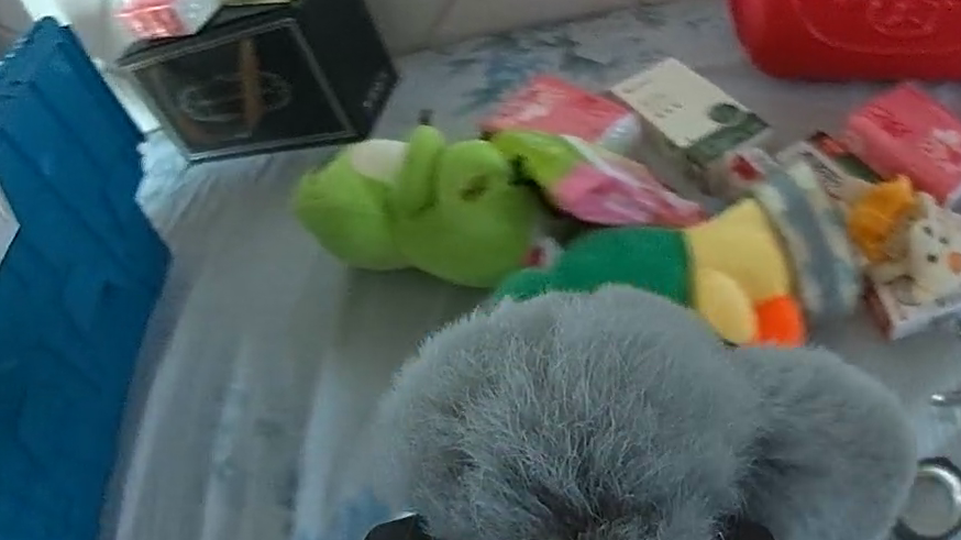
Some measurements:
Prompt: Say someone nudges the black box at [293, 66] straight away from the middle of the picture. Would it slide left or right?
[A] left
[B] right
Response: A

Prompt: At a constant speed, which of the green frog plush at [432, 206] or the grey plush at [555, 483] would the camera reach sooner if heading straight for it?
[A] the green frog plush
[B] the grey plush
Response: B

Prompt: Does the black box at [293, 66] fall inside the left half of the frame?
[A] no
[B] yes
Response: B

